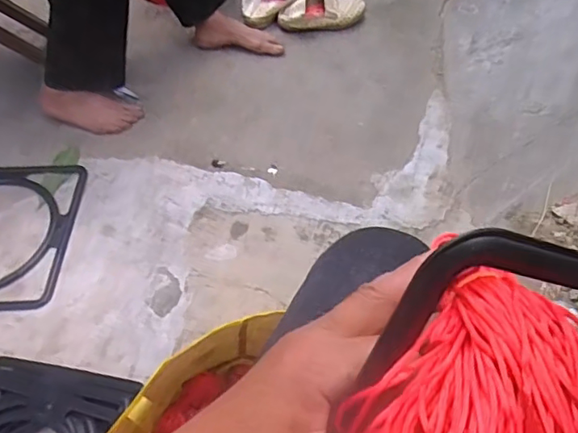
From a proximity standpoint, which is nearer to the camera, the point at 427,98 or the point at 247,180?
the point at 247,180

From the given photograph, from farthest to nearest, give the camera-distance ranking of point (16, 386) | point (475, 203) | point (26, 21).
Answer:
point (26, 21) > point (475, 203) > point (16, 386)

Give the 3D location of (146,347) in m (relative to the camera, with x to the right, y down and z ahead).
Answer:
(-0.234, 0.219, 0.928)

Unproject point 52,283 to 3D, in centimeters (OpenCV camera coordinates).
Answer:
(-41.8, 12.0, 101.3)

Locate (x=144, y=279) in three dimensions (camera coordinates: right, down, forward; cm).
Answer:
(-25.4, 11.2, 99.1)

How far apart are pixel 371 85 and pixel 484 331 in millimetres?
1141

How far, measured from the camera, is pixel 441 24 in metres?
1.42

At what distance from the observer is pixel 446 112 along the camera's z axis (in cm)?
124.0

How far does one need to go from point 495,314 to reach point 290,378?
0.292 feet

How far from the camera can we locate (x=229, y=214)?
107.8 centimetres

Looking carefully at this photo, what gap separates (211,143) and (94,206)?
26.1cm

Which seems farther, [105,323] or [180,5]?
[180,5]

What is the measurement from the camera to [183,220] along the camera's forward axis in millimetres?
1066

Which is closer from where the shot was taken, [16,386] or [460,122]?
[16,386]

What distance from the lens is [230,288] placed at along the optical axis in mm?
998

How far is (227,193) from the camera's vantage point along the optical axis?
1.11m

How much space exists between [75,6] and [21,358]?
2.061ft

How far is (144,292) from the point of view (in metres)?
0.97

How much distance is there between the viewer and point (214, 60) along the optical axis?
1319 mm

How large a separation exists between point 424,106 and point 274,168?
1.318 ft

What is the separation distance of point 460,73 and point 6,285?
1068 millimetres

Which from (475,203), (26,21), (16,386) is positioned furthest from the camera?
(26,21)

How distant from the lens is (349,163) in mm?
1152
